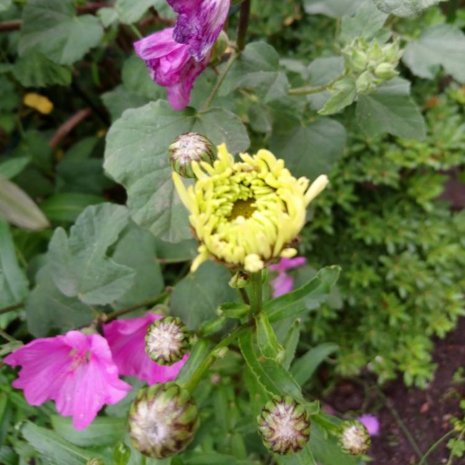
closer to camera (the green leaf near x=152, y=160 vs the yellow chrysanthemum flower near x=247, y=208): the yellow chrysanthemum flower
measured depth of the pink flower near x=69, y=374: 12.5 inches
pixel x=353, y=159 z distance from camera: 16.9 inches
pixel x=271, y=235 distance from viewpoint: 9.2 inches
sensor-to-pixel x=80, y=364 distance: 12.5 inches
real distance the green leaf near x=152, y=160 to the yellow chrysanthemum flower near x=247, y=208: 2.5 inches
